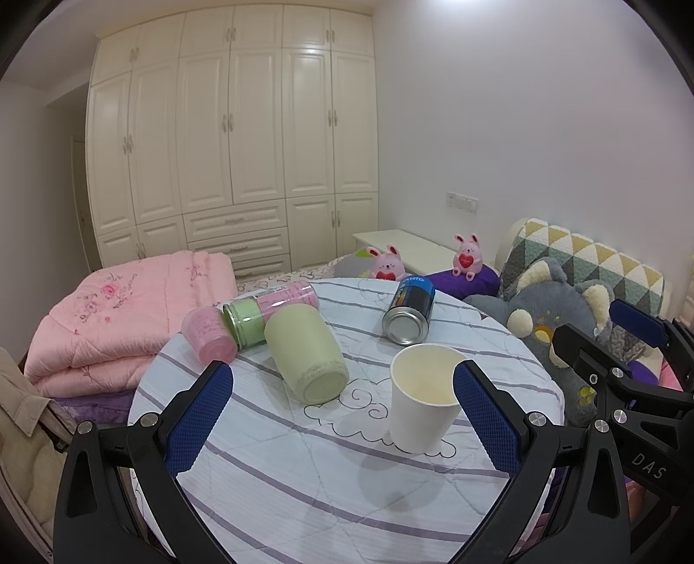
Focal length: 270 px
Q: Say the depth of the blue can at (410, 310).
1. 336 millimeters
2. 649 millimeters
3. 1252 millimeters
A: 1
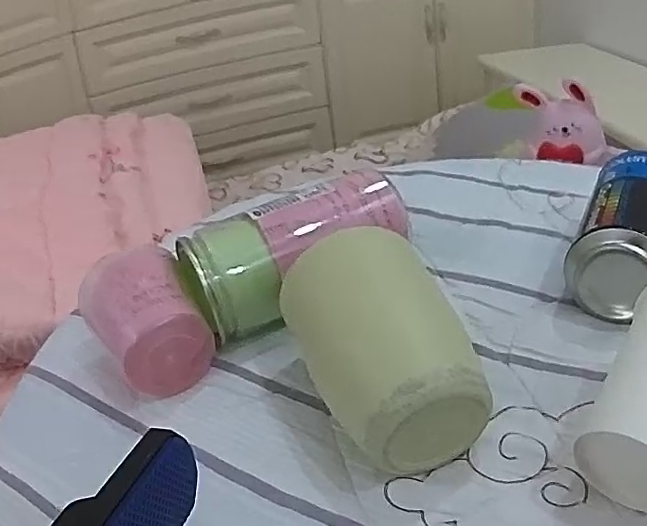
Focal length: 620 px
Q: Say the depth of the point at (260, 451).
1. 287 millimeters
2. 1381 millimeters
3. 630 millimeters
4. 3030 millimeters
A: 1
